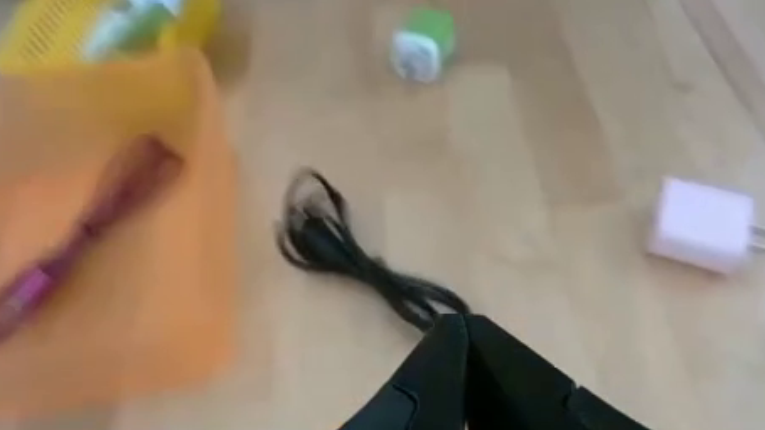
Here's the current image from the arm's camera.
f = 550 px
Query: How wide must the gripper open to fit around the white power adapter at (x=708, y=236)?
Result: 4 cm
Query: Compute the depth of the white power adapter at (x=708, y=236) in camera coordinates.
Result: 27 cm
